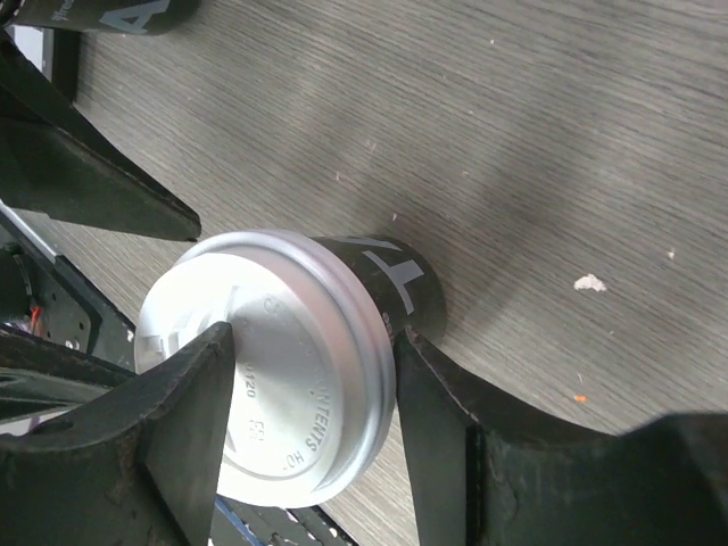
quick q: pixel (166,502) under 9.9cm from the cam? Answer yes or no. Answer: yes
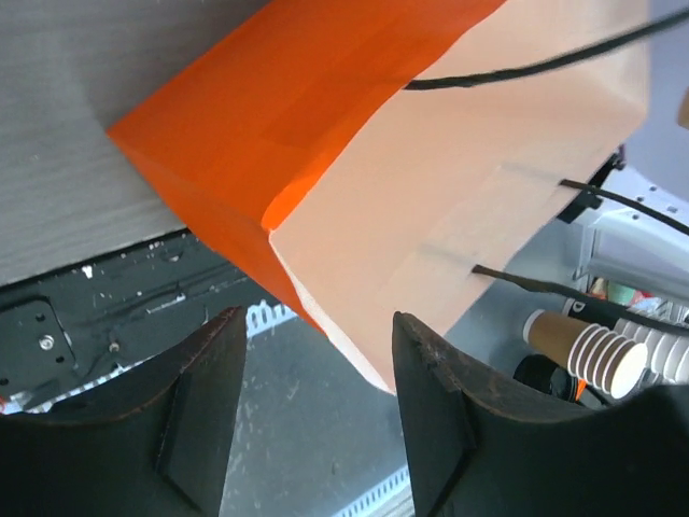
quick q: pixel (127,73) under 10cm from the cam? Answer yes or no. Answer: no
